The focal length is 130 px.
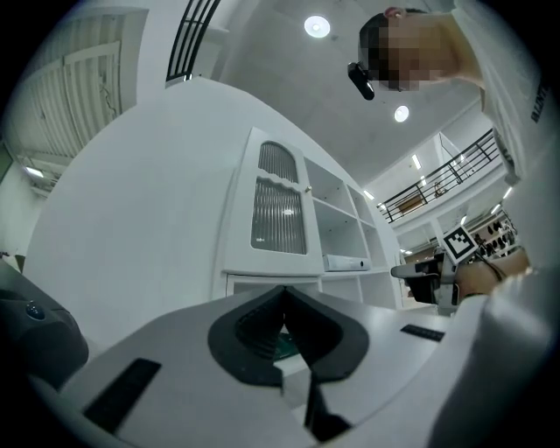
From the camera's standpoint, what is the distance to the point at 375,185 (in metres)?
5.257

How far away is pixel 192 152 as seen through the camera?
61.8 centimetres

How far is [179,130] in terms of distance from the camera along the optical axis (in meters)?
0.627

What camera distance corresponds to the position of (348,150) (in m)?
4.583

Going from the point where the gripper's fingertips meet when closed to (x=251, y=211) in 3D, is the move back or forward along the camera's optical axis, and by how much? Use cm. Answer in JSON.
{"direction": "forward", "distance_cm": 24.4}

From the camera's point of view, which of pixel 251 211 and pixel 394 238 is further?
pixel 394 238

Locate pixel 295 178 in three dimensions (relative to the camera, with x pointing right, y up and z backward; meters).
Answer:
(0.061, 0.189, -0.541)

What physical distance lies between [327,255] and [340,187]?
0.619 metres

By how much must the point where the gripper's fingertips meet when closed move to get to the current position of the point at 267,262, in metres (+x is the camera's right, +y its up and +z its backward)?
(-0.041, -0.045, -0.203)

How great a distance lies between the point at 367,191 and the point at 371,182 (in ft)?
1.713

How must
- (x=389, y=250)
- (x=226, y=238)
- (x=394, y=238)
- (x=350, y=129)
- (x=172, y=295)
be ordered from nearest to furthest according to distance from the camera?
(x=226, y=238)
(x=172, y=295)
(x=389, y=250)
(x=394, y=238)
(x=350, y=129)

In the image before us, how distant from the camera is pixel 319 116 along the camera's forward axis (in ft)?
12.075

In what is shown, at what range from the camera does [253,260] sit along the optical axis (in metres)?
0.298

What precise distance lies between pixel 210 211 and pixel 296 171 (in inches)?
16.68

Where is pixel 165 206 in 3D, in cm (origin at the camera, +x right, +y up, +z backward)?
(-47.8, 6.5, -44.7)

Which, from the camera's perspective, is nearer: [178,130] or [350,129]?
[178,130]

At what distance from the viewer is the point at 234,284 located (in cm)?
26.8

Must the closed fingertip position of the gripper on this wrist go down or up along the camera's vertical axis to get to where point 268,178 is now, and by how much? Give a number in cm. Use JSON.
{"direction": "up", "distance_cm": 20.6}

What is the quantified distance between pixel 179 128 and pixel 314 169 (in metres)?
0.938

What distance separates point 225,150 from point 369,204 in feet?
6.900

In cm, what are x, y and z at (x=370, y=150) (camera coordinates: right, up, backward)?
(359.8, 288.7, -434.2)

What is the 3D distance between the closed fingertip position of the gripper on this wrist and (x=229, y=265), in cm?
19.7

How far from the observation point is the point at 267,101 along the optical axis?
333.3cm

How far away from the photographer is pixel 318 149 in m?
1.686

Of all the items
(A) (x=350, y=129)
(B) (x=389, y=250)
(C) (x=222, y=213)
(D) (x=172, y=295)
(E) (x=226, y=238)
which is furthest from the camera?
(A) (x=350, y=129)

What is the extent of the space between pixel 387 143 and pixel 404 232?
11.271ft

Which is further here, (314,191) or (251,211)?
(314,191)
